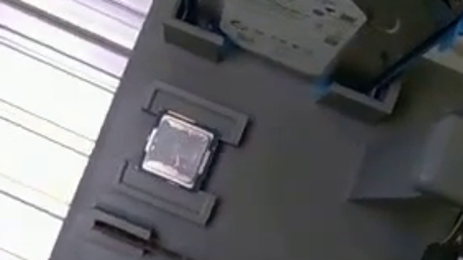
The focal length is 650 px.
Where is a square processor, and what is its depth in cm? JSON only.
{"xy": [181, 147], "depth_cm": 35.5}
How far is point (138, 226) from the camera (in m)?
0.345
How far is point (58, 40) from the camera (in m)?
0.374
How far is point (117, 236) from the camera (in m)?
0.350
